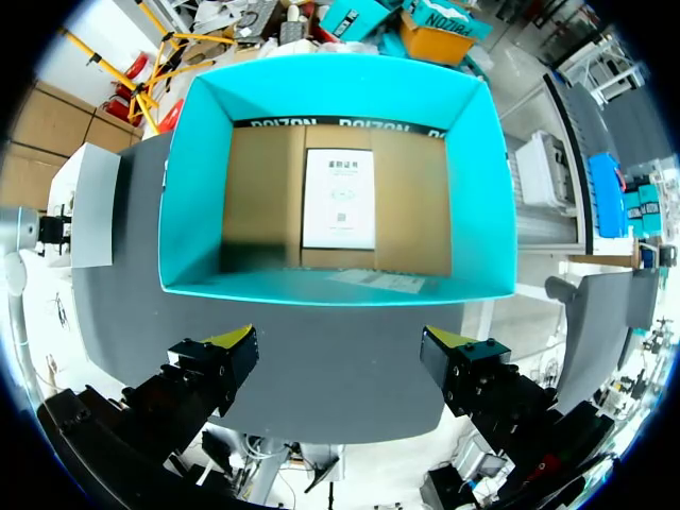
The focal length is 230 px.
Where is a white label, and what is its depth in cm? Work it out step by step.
Position in the image: (338, 220)
Edge pixels: (304, 199), (374, 199)
Apparent size = 374 - 304 = 70 px
True size ~ 11.1 cm
Distance from the camera = focal length * true size / apparent size = 230 * 11.1 / 70 = 36.5 cm
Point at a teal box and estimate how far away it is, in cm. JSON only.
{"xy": [235, 95], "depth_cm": 24.8}
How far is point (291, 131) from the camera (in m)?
0.341
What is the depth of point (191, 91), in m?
0.189
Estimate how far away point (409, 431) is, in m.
0.357
